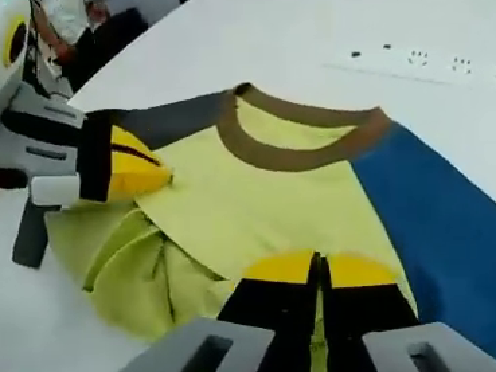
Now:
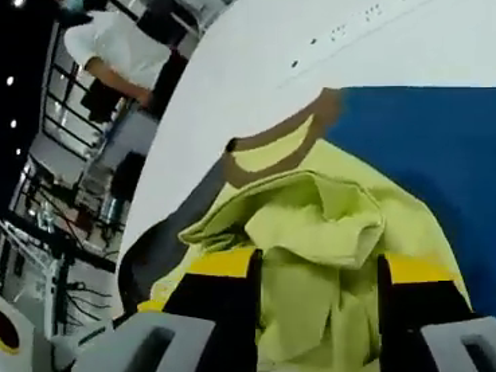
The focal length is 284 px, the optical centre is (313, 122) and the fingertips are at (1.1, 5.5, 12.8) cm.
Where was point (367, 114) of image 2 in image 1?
[404, 167]
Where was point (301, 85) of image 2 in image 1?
[350, 82]
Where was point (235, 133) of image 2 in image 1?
[252, 80]
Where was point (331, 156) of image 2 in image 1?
[348, 187]
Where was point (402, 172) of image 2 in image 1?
[408, 252]
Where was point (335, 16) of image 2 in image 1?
[417, 39]
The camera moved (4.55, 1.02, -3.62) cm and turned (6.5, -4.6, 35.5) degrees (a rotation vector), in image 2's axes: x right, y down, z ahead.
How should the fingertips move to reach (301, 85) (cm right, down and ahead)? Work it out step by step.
Match in image 1: (350, 82)
Lens distortion: small
Corrected for the turn = (350, 82) rotated by (-6.5, 4.6, -35.5) degrees = (351, 91)
Disparity in x = 351 - 301 = 50 px
Pixels from centre = 351 - 313 = 38 px
Depth = (focal length * move right - pixels from centre * move ahead) / disparity = (284 * 4.55 - 38 * (-3.62)) / 50 = (1292.2 - (-137.56)) / 50 = 1429.76 / 50 = 28.6 cm
Right of the camera = (x - centre x) * depth / focal length = (301 - 313) * 28.6 / 284 = -1.2 cm
Down from the camera = (y - centre y) * depth / focal length = (85 - 122) * 28.6 / 284 = -3.7 cm
From the fingertips = (right, down, depth) - fingertips = (-1.2, -3.7, 28.6) - (1.1, 5.5, 12.8) = (-2.3, -9.2, 15.8) cm
Between the fingers? no
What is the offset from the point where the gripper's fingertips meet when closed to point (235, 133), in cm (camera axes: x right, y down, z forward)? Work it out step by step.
Match in image 1: (252, 80)
Lens distortion: small
Corrected for the turn = (252, 80) rotated by (-6.5, 4.6, -35.5) degrees = (271, 146)
Disparity in x = 271 - 235 = 36 px
Pixels from centre = 271 - 313 = -42 px
Depth = (focal length * move right - pixels from centre * move ahead) / disparity = (284 * 4.55 - (-42) * (-3.62)) / 36 = (1292.2 - 152.04) / 36 = 1140.16 / 36 = 31.7 cm
Right of the camera ~ -9.0 cm
Down from the camera ~ 1.3 cm
From the fingertips = (right, down, depth) - fingertips = (-9.0, 1.3, 31.7) - (1.1, 5.5, 12.8) = (-10.1, -4.2, 18.9) cm
Between the fingers? no
